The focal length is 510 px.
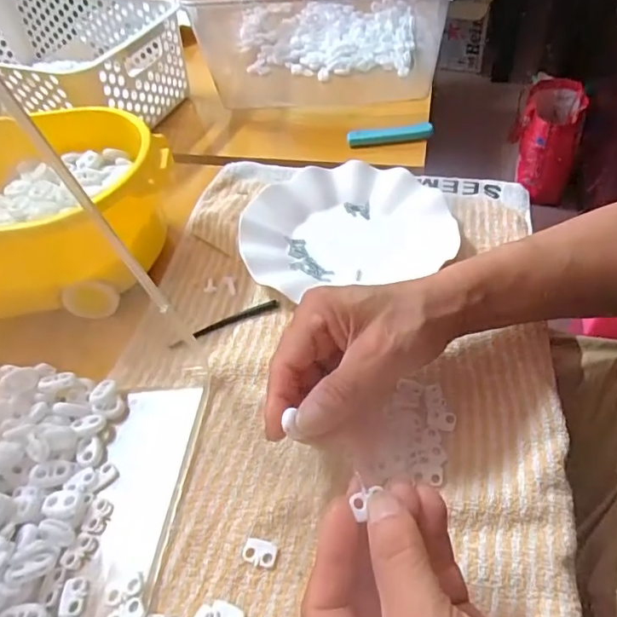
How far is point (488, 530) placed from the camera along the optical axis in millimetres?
294

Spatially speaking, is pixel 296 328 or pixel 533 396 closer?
pixel 296 328

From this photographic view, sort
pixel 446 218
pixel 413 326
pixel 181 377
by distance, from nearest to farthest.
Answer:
pixel 413 326
pixel 181 377
pixel 446 218

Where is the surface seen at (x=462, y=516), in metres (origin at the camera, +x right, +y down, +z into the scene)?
(0.089, 0.118, 0.296)

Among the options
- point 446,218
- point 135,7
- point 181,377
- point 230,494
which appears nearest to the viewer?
point 230,494

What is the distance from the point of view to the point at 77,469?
34.2cm

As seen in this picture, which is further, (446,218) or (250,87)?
(250,87)

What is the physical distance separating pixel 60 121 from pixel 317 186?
0.757 feet

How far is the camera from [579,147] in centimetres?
109.4

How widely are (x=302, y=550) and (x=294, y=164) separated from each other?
0.392 metres

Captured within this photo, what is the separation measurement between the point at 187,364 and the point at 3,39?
0.629m

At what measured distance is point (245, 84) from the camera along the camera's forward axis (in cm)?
69.4

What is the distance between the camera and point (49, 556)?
305mm

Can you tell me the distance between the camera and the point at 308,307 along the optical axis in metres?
0.300

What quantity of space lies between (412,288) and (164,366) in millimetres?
193

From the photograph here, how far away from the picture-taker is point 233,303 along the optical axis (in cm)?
42.6

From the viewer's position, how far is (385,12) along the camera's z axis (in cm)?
74.7

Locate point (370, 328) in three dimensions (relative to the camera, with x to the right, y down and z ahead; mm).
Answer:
(36, 11, 291)

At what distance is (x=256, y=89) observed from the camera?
69.6 cm

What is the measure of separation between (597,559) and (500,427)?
0.397ft

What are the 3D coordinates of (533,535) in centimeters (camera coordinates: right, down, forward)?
(12.7, 12.7, 28.9)

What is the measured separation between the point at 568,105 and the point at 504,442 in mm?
1149

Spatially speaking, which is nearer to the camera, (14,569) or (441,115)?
(14,569)
